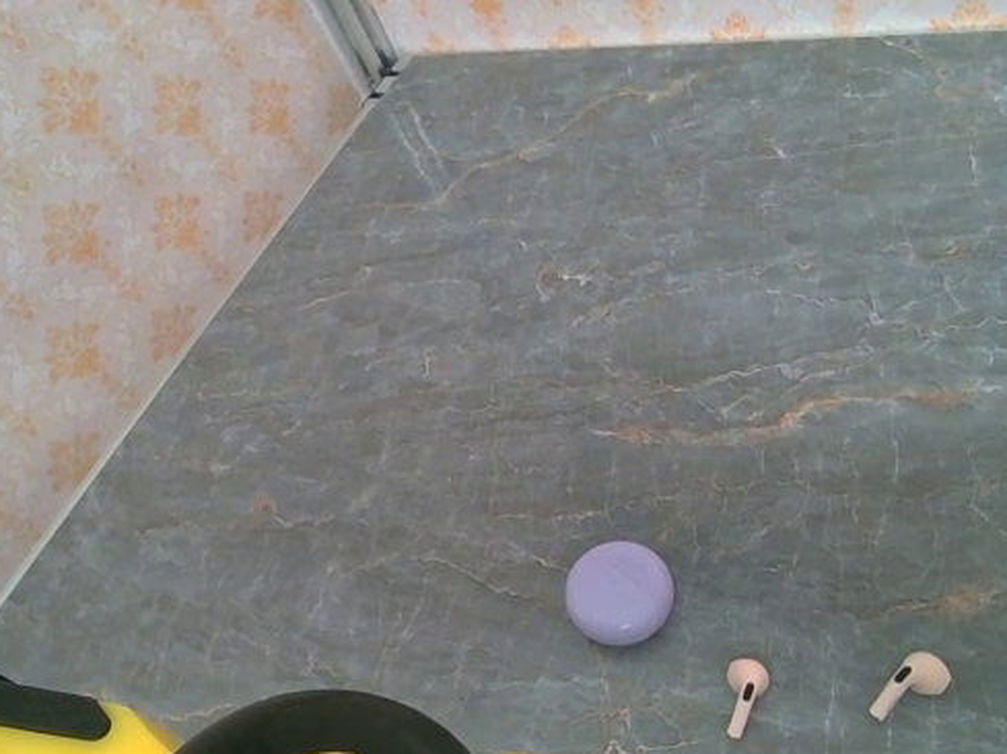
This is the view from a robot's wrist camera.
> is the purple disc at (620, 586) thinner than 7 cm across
yes
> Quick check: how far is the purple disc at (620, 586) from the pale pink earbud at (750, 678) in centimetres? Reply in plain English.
Straight line: 6.7 cm.
